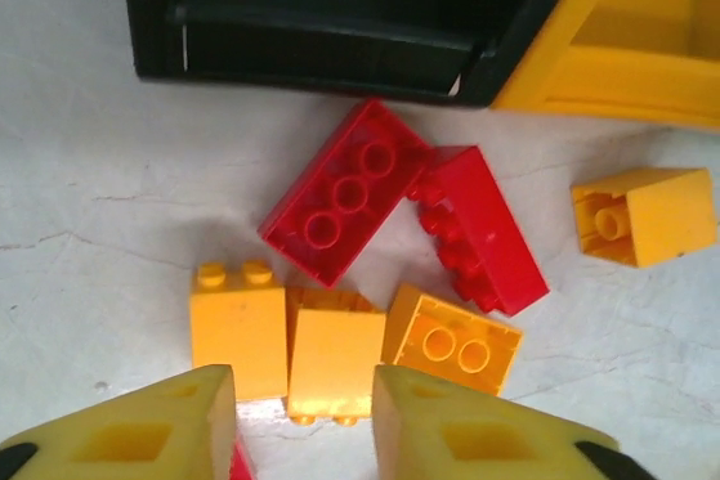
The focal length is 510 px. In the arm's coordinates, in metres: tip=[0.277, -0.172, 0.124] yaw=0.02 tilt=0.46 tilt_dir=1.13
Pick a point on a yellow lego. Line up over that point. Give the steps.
Yellow lego: pixel (237, 309)
Spot straight below the gripper: (252, 299)
Error right in the image ≈ -0.005 m
Error up in the image ≈ -0.003 m
Image right, in the arm's axes = (cos(yaw), sin(yaw)) = (cos(0.02), sin(0.02)) = (1.000, 0.020)
Image up, in the arm's axes = (-sin(yaw), cos(yaw)) = (-0.020, 1.000)
Move = error right × image right + error up × image up = -0.005 × (1.000, 0.020) + (-0.003) × (-0.020, 1.000) = (-0.005, -0.003) m
New position = tip + move = (0.277, -0.172) + (-0.005, -0.003) = (0.272, -0.175) m
Distance to move = √((-0.005)² + (-0.003)²) = 0.006 m
Already lined up (within 0.02 m)? 0.006 < 0.02, so yes
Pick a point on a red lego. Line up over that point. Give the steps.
Red lego: pixel (369, 162)
Spot straight below the gripper: (252, 299)
Error right in the image ≈ 0.044 m
Error up in the image ≈ 0.045 m
Image right, in the arm's axes = (cos(yaw), sin(yaw)) = (cos(0.02), sin(0.02)) = (1.000, 0.020)
Image up, in the arm's axes = (-sin(yaw), cos(yaw)) = (-0.020, 1.000)
Move = error right × image right + error up × image up = 0.044 × (1.000, 0.020) + 0.045 × (-0.020, 1.000) = (0.043, 0.046) m
New position = tip + move = (0.277, -0.172) + (0.043, 0.046) = (0.320, -0.126) m
Distance to move = √(0.043² + 0.046²) = 0.063 m
Already lined up (within 0.02 m)? 0.063 ≥ 0.02, so no
